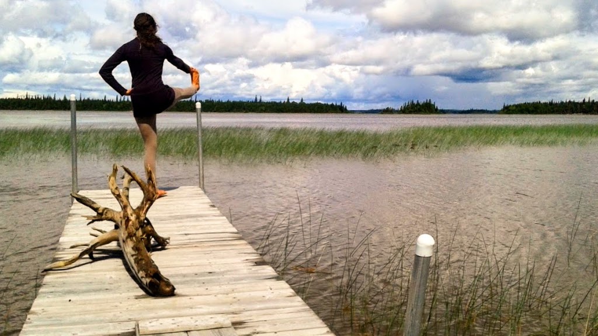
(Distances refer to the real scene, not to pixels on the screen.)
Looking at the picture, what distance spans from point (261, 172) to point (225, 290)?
1031cm

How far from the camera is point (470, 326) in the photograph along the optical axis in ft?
15.8

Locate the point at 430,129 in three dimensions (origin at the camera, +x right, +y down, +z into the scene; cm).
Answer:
(704, -209, 3016)

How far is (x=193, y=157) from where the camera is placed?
16750mm

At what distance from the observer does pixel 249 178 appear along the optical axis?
1318 centimetres

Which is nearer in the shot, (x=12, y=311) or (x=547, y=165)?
(x=12, y=311)

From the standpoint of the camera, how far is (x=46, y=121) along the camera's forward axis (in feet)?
130

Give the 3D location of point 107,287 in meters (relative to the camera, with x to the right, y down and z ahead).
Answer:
(-1.32, 0.82, 3.85)

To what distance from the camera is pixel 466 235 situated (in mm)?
8023

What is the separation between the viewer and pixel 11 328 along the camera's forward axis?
4652 mm

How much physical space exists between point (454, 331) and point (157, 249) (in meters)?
2.67

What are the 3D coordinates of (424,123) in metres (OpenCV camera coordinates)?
(11.37, -4.04, 50.75)

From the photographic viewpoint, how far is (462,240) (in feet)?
25.6

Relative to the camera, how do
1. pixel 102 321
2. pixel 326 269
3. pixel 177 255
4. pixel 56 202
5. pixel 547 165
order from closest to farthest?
pixel 102 321
pixel 177 255
pixel 326 269
pixel 56 202
pixel 547 165

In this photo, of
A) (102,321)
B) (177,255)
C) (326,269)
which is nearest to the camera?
(102,321)

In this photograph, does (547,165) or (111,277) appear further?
(547,165)

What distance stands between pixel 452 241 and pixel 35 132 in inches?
685

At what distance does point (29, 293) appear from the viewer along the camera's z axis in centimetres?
550

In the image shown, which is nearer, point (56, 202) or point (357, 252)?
point (357, 252)

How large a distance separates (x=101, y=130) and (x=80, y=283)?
22246 mm

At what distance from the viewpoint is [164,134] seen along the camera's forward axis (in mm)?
20594

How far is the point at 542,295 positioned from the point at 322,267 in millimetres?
2304

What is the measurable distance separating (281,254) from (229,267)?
2.63 metres
